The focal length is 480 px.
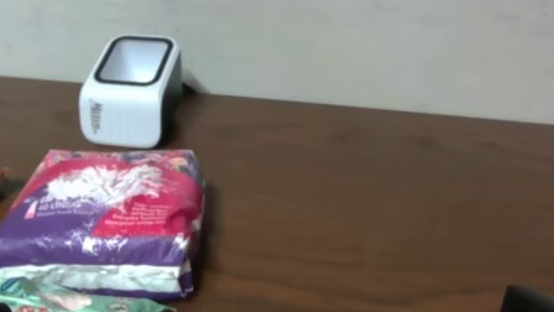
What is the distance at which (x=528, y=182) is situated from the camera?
478 millimetres

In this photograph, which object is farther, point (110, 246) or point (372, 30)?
point (372, 30)

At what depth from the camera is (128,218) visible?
11.70 inches

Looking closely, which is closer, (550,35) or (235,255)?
(235,255)

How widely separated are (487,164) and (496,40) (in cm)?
15.7

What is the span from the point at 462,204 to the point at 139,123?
32.0 cm

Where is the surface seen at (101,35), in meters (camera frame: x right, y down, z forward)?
(-0.232, -0.159, 0.617)

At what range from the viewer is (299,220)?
40.5 cm

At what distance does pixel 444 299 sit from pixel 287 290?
109 millimetres

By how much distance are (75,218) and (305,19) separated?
38.4 cm

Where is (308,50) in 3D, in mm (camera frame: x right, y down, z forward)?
(38, -130, 595)

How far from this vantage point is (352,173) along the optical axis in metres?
0.478

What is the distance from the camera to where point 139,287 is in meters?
0.295

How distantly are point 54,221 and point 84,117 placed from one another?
0.217 metres

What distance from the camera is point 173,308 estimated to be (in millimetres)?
310

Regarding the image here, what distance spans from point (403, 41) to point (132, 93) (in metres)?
0.321

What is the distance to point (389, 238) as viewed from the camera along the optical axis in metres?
0.392

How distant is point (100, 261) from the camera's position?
0.288 meters

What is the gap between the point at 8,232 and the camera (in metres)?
0.289

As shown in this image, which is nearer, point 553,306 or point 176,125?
point 553,306

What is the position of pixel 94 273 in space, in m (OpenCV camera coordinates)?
(-0.114, 0.073, 0.289)

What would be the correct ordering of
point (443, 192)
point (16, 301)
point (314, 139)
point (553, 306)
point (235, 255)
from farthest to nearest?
point (314, 139) > point (443, 192) > point (235, 255) > point (16, 301) > point (553, 306)

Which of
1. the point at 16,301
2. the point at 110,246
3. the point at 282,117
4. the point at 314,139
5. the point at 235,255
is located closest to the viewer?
the point at 16,301
